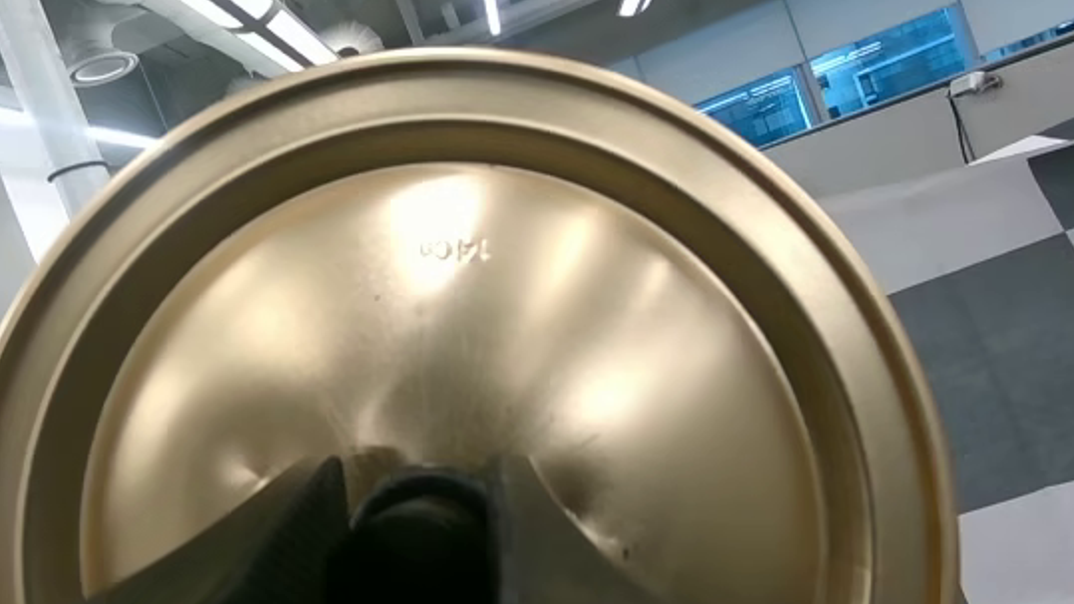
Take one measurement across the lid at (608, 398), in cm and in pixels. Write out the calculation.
Actual size ≈ 16.2 cm
Edges: (11, 317), (941, 444)
Apparent size = √((941 − 11)² + (444 − 317)²) = 939 px
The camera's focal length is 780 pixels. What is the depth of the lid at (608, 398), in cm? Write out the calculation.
Distance = focal length × actual size ÷ apparent size = 780 × 16.2 ÷ 939 = 13.5 cm
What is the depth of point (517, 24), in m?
5.11
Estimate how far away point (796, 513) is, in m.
0.14
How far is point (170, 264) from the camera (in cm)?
14.3
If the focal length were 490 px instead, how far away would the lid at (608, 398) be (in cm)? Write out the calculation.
Distance = focal length × actual size ÷ apparent size = 490 × 16.2 ÷ 939 = 8.5 cm
